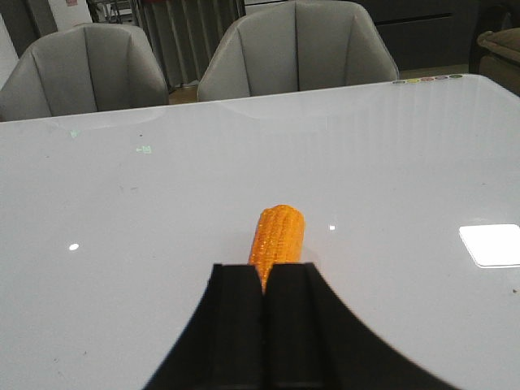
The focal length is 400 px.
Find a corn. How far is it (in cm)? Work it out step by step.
Position in the image: (279, 237)
Edges: (253, 242), (300, 253)
Size in pixels = √((300 − 253)² + (253 − 242)²) = 48 px
True size ≈ 4.3 cm
Depth = focal length × true size ÷ size in pixels = 400 × 4.3 ÷ 48 = 35.8 cm
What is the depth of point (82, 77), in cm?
119.1
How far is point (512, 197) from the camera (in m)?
0.432
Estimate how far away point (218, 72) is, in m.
0.987
